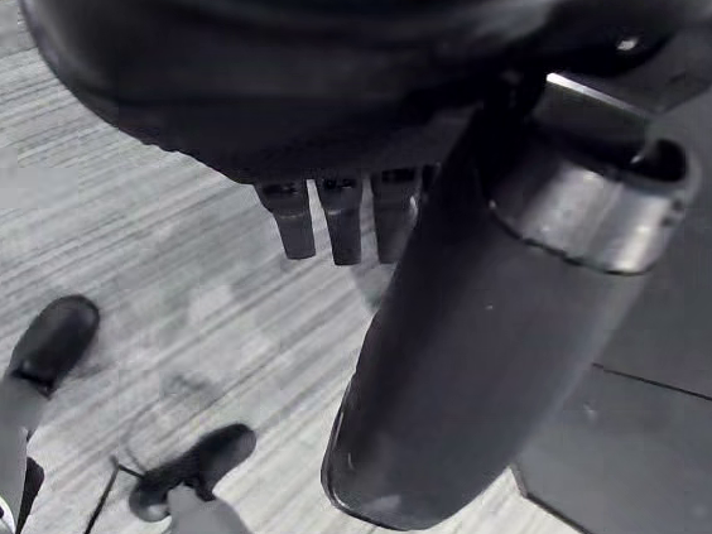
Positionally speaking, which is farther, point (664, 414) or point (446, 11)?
point (664, 414)

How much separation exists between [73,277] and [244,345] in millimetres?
264

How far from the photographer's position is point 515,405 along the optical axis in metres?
0.05

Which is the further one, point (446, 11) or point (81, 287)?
point (81, 287)

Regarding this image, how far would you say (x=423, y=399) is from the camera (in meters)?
0.06

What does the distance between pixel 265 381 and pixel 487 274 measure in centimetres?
71.6

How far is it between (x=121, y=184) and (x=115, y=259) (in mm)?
108

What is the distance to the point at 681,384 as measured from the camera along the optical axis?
33.2 cm

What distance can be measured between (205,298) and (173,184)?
184 mm

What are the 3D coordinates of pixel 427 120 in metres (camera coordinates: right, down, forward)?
(0.011, -0.023, 0.061)

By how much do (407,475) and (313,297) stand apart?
0.69m

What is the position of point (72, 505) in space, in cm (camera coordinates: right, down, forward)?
(-42.4, 35.9, 57.6)

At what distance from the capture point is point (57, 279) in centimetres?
55.1

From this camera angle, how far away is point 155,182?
0.60m

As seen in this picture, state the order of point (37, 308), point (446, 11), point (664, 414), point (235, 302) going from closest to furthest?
point (446, 11), point (664, 414), point (37, 308), point (235, 302)

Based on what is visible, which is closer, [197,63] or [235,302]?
[197,63]

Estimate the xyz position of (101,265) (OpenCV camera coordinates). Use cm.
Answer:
(-36.6, -0.1, 57.3)

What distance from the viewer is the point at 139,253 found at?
0.59 meters

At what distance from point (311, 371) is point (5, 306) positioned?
0.47 m

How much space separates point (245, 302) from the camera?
0.68 metres

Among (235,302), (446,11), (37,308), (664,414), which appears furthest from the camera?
(235,302)

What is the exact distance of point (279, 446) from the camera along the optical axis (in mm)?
731

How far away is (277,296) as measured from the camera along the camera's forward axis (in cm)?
70.4
